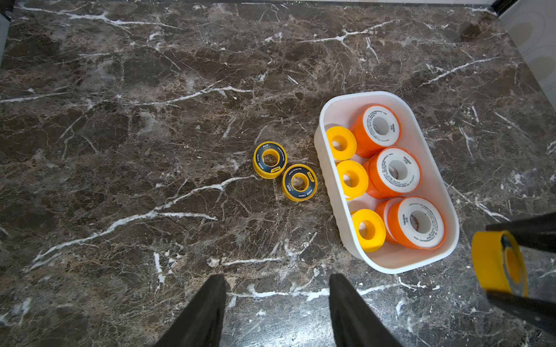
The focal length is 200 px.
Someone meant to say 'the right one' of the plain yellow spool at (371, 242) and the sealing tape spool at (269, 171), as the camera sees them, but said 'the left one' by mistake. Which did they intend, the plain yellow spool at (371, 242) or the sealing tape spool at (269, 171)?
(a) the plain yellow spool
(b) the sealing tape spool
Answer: a
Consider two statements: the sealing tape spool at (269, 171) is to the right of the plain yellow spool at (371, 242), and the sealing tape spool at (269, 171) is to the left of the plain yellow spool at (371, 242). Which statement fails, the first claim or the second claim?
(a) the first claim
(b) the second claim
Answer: a
